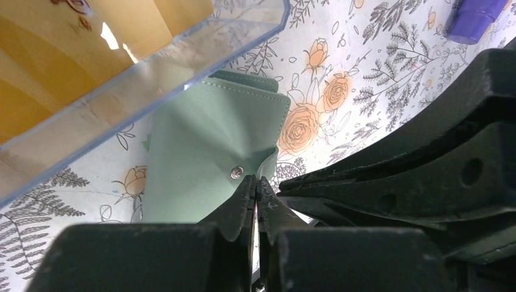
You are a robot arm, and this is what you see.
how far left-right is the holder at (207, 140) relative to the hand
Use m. Left by 0.027m.
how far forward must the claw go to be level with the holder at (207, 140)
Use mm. About 18mm.
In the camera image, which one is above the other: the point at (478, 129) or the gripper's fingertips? The point at (478, 129).
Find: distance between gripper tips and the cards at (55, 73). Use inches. About 4.2in.
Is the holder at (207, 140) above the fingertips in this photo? Yes.
